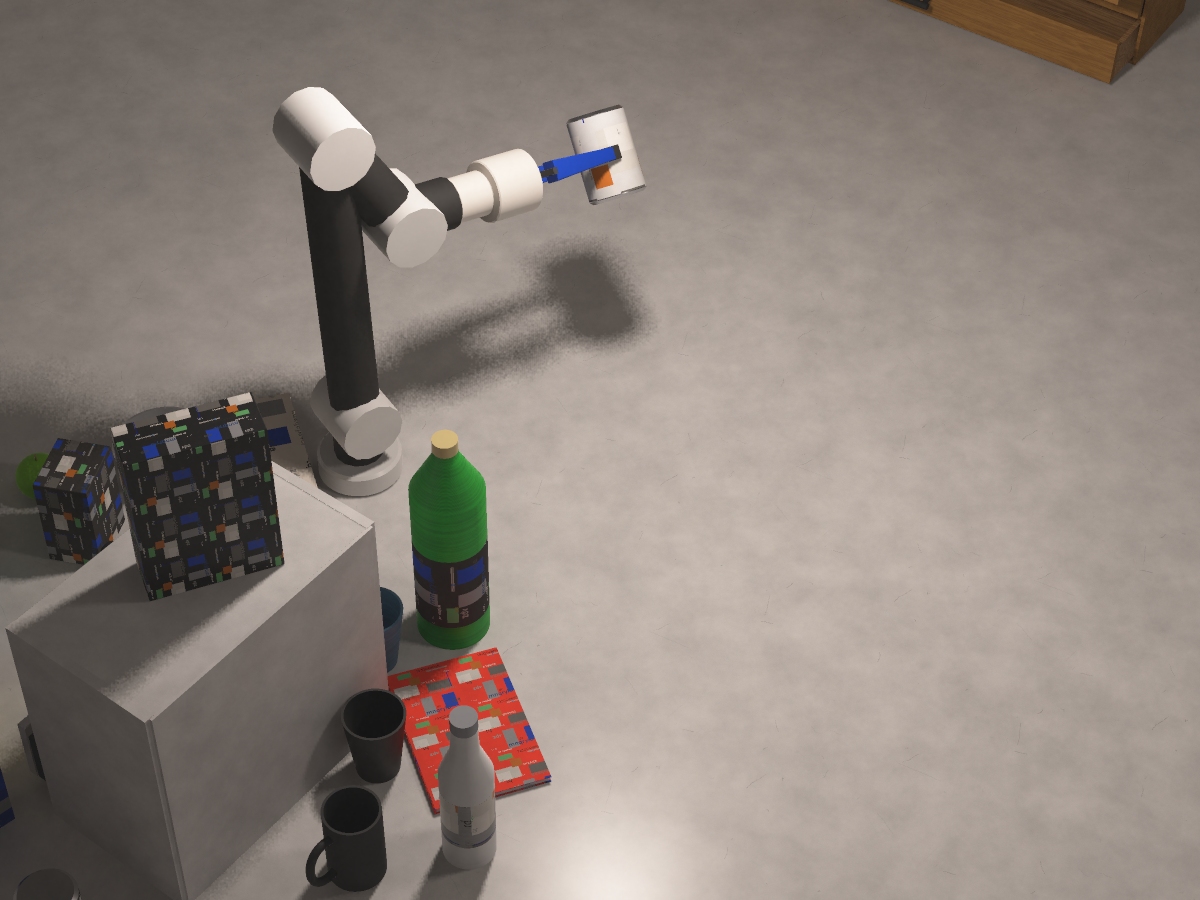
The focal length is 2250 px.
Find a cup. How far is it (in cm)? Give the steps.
Location: (375, 733)
Edges: (373, 689), (373, 782)
Apparent size = 782 - 689 = 93 px
Real size: about 10.5 cm
Distance = focal length * real size / apparent size = 2250 * 10.5 / 93 = 254.0 cm
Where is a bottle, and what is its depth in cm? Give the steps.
Location: (467, 795)
Edges: (439, 788), (494, 786)
Apparent size = sqrt((494 - 439)^2 + (788 - 786)^2) = 55 px
Real size: about 5.8 cm
Distance = focal length * real size / apparent size = 2250 * 5.8 / 55 = 237.3 cm
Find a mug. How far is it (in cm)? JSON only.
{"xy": [350, 840], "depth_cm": 238.1}
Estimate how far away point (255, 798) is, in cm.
244.9
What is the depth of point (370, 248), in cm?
321.1
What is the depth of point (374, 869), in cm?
243.4
